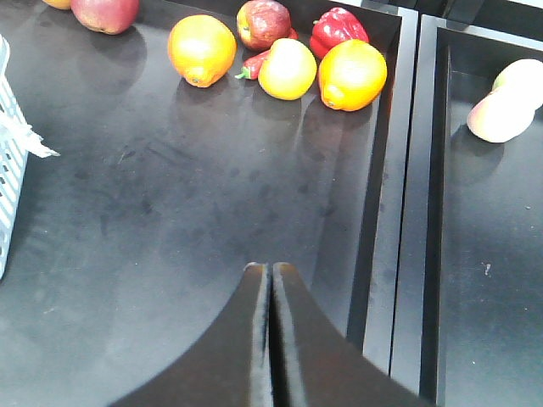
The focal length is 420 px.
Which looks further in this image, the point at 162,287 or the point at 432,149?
the point at 432,149

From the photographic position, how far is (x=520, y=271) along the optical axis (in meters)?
0.498

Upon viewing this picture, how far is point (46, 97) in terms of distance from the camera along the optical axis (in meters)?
0.576

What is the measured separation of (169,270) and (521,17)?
0.683m

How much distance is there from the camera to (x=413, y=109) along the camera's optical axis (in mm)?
537

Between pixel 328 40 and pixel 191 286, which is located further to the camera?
pixel 328 40

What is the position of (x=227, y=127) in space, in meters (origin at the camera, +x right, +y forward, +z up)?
(-0.068, 0.578, 0.083)

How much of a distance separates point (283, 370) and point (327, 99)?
0.536 meters

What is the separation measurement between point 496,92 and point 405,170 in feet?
0.638

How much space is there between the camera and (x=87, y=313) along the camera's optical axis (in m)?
0.424

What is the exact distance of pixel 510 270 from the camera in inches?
19.57

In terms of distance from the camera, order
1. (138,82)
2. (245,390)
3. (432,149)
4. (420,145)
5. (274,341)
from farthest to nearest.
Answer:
(138,82), (432,149), (420,145), (274,341), (245,390)

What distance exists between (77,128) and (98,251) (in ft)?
0.606

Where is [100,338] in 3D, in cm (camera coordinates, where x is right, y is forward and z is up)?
(-17.3, 41.2, -14.7)

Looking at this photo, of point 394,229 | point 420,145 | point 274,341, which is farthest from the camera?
point 420,145

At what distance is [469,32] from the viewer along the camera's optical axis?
0.640 m

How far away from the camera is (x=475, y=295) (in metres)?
0.475

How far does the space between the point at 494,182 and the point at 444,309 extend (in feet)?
0.717

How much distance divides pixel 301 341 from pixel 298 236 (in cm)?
41.5

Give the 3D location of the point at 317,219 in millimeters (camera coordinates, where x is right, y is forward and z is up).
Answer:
(49, 510, -38)

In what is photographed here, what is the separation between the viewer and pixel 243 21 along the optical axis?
62.5cm

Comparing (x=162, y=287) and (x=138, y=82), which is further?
(x=138, y=82)

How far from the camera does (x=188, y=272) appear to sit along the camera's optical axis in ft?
1.502
